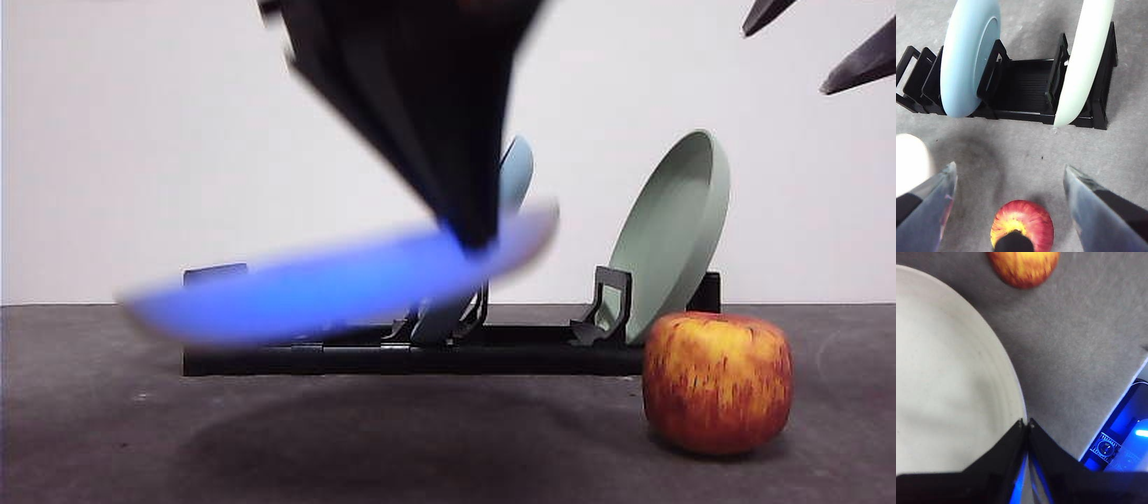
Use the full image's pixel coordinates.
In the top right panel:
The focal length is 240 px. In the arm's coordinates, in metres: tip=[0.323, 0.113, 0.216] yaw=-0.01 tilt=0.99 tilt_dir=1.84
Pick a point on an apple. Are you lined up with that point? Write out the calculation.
Apple: pixel (1022, 225)
Where the gripper would land if lowered straight down: (1072, 228)
Error right in the picture: about -0.044 m
Error up in the picture: about -0.003 m
Picture right, in the arm's axes = (cos(yaw), sin(yaw)) = (cos(-0.01), sin(-0.01)) = (1.000, -0.010)
Picture up, in the arm's axes = (-sin(yaw), cos(yaw)) = (0.010, 1.000)
Move = error right * picture right + error up * picture up = -0.044 * (1.000, -0.010) + (-0.003) * (0.010, 1.000) = (-0.044, -0.003) m
Goal = tip + move = (0.323, 0.113) + (-0.044, -0.003) = (0.279, 0.110) m
Distance to move = sqrt((-0.044)^2 + (-0.003)^2) = 0.044 m
Lined up (within 0.02 m)? 0.044 >= 0.02, so no
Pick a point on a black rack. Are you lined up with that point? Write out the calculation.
Black rack: pixel (1011, 90)
Where the gripper would land if lowered straight down: (1072, 228)
Error right in the picture: about -0.072 m
Error up in the picture: about 0.229 m
Picture right, in the arm's axes = (cos(yaw), sin(yaw)) = (cos(-0.01), sin(-0.01)) = (1.000, -0.010)
Picture up, in the arm's axes = (-sin(yaw), cos(yaw)) = (0.010, 1.000)
Move = error right * picture right + error up * picture up = -0.072 * (1.000, -0.010) + 0.229 * (0.010, 1.000) = (-0.070, 0.230) m
Goal = tip + move = (0.323, 0.113) + (-0.070, 0.230) = (0.253, 0.343) m
Distance to move = sqrt((-0.070)^2 + 0.230^2) = 0.240 m
Lined up (within 0.02 m)? 0.240 >= 0.02, so no
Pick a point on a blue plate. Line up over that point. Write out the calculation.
Blue plate: pixel (969, 57)
Where the gripper would land if lowered straight down: (1072, 228)
Error right in the picture: about -0.072 m
Error up in the picture: about 0.170 m
Picture right, in the arm's axes = (cos(yaw), sin(yaw)) = (cos(-0.01), sin(-0.01)) = (1.000, -0.010)
Picture up, in the arm's axes = (-sin(yaw), cos(yaw)) = (0.010, 1.000)
Move = error right * picture right + error up * picture up = -0.072 * (1.000, -0.010) + 0.170 * (0.010, 1.000) = (-0.070, 0.171) m
Goal = tip + move = (0.323, 0.113) + (-0.070, 0.171) = (0.253, 0.284) m
Distance to move = sqrt((-0.070)^2 + 0.171^2) = 0.185 m
Lined up already (within 0.02 m)? 0.185 >= 0.02, so no
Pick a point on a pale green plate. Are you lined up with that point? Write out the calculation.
Pale green plate: pixel (1085, 57)
Where the gripper would land if lowered straight down: (1072, 228)
Error right in the picture: about 0.054 m
Error up in the picture: about 0.108 m
Picture right, in the arm's axes = (cos(yaw), sin(yaw)) = (cos(-0.01), sin(-0.01)) = (1.000, -0.010)
Picture up, in the arm's axes = (-sin(yaw), cos(yaw)) = (0.010, 1.000)
Move = error right * picture right + error up * picture up = 0.054 * (1.000, -0.010) + 0.108 * (0.010, 1.000) = (0.055, 0.107) m
Goal = tip + move = (0.323, 0.113) + (0.055, 0.107) = (0.378, 0.220) m
Distance to move = sqrt(0.055^2 + 0.107^2) = 0.120 m
Lined up (within 0.02 m)? 0.120 >= 0.02, so no
